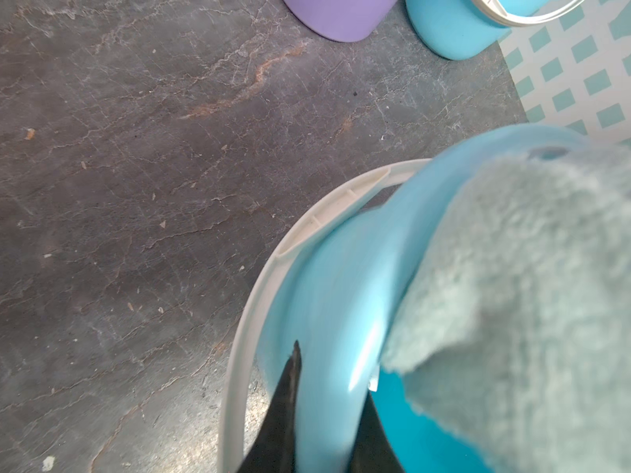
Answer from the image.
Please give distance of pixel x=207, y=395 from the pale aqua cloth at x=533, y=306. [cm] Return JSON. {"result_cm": 24.9}
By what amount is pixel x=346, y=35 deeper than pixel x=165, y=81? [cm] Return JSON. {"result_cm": 8.5}
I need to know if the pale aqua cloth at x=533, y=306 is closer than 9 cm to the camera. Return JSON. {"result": true}
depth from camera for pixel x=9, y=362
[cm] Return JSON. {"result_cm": 18.5}
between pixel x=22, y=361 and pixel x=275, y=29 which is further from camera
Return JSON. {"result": "pixel x=275, y=29"}
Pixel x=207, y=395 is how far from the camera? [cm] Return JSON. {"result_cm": 22.7}
